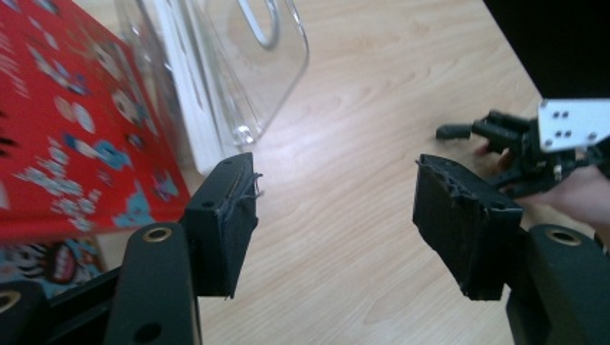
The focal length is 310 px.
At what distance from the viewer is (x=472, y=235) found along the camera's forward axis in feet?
0.243

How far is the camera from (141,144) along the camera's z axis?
0.761 ft

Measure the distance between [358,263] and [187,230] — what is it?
0.271 m

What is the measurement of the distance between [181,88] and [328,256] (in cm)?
21.0

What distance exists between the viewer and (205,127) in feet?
0.551

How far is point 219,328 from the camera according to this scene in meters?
0.256

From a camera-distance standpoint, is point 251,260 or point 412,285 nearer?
point 251,260

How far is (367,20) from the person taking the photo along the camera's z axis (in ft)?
1.405

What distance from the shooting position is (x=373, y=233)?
335 mm

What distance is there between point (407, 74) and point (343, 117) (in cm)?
13.4

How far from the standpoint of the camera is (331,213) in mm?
324

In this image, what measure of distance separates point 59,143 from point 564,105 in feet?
1.293

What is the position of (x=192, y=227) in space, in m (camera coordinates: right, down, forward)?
(-0.026, 0.013, 0.073)

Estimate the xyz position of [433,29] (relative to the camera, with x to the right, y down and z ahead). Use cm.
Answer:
(19.7, -21.9, 47.6)

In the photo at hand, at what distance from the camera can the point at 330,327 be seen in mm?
289

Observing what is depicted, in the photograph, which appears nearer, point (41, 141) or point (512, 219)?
point (512, 219)

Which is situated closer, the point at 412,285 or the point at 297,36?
the point at 297,36
